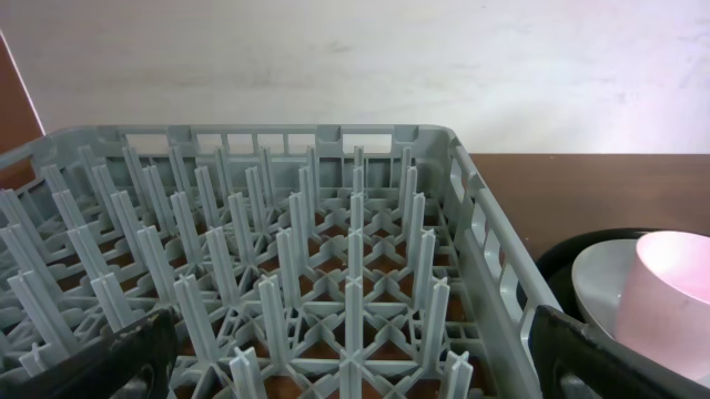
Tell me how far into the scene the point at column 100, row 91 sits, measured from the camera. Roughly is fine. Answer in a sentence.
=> The camera sees the point at column 100, row 91 at a depth of 58 cm.
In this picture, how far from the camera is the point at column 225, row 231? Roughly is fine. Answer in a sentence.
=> The camera is separated from the point at column 225, row 231 by 40 cm.
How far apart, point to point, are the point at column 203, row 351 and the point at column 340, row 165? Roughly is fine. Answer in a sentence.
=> Going straight from the point at column 203, row 351 to the point at column 340, row 165 covers 28 cm.
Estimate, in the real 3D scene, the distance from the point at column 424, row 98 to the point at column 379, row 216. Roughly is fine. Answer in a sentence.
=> The point at column 424, row 98 and the point at column 379, row 216 sit about 26 cm from each other.
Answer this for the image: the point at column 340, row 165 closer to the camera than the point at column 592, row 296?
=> no
